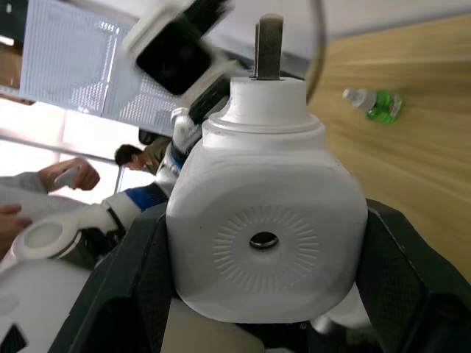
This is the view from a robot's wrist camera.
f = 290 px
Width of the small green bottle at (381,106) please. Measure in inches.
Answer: around 1.5in
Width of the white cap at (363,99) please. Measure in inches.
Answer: around 1.0in
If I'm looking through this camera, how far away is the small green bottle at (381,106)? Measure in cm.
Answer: around 38.1cm
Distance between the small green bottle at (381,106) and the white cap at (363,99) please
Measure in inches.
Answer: around 1.3in
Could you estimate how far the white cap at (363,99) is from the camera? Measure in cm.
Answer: around 36.8cm
